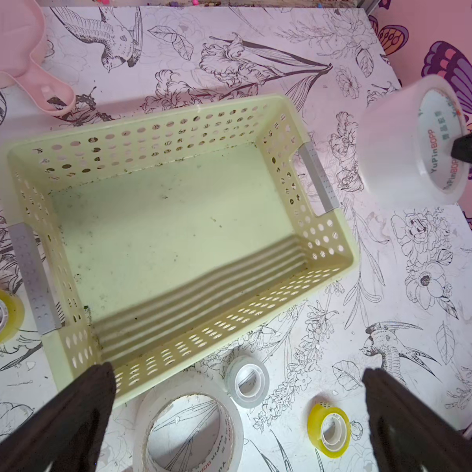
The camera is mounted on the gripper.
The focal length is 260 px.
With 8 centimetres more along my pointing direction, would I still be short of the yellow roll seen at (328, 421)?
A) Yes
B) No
A)
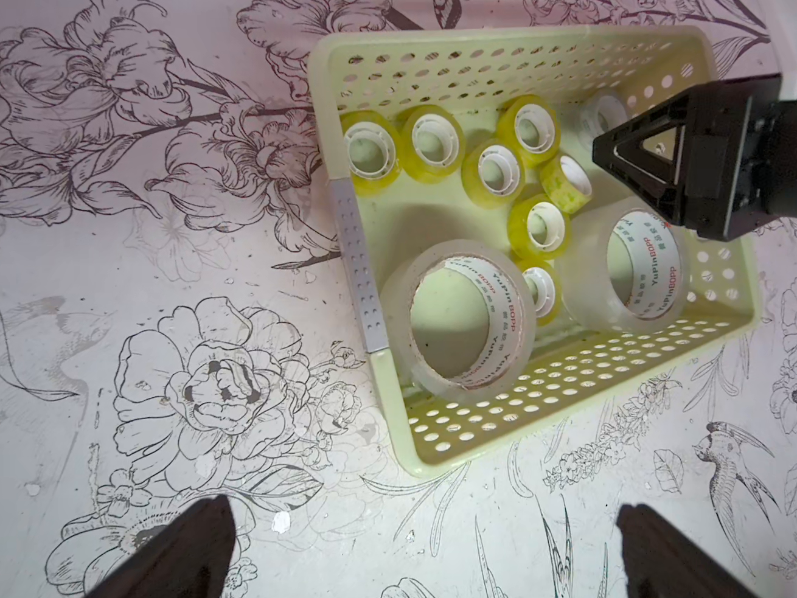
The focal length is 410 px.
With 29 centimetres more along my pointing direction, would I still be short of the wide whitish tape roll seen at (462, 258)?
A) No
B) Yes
A)
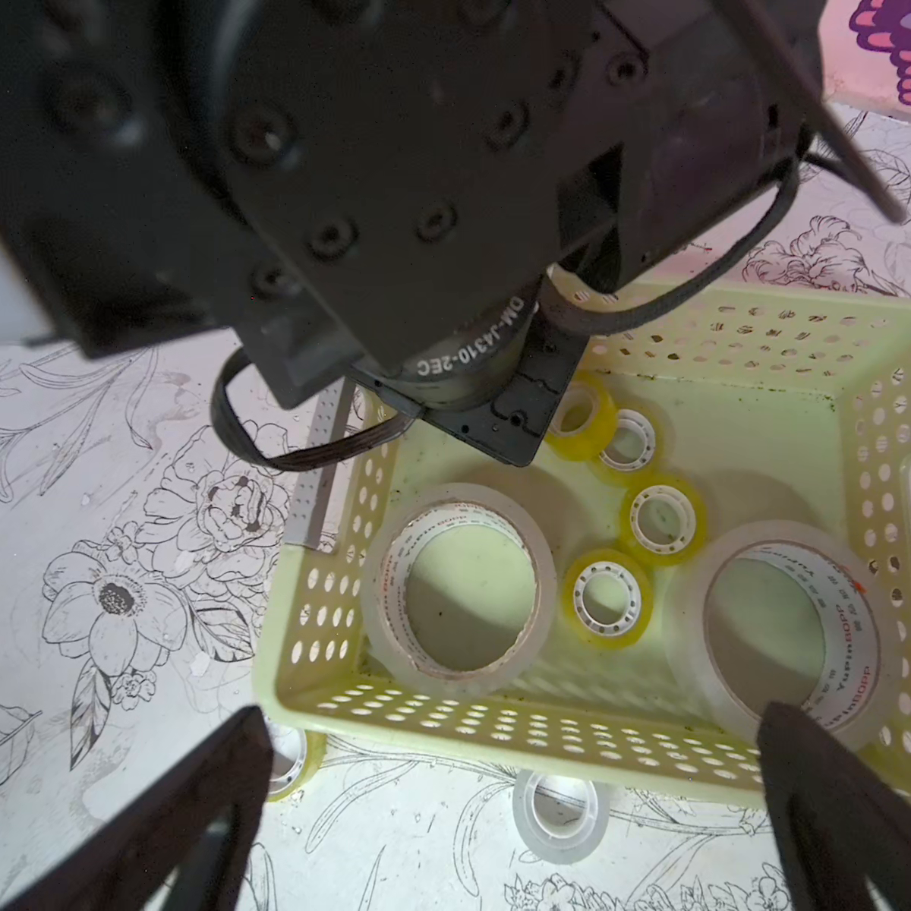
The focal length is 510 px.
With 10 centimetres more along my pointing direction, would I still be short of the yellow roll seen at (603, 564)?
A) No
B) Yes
B)
